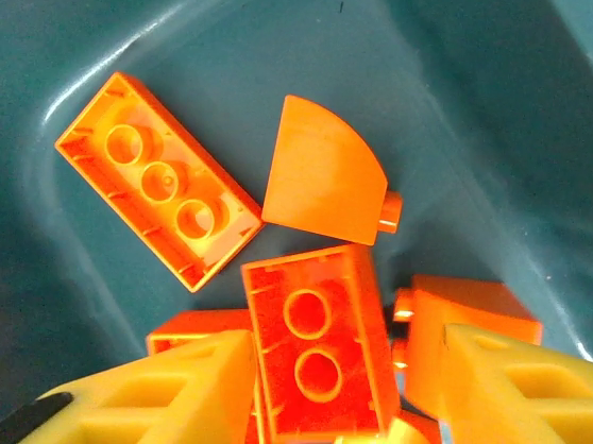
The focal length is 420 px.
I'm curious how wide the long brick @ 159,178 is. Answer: I'd say 3.2 centimetres.
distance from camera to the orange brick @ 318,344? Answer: It's 10.1 centimetres away.
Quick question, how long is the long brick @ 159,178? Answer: It's 6.4 centimetres long.
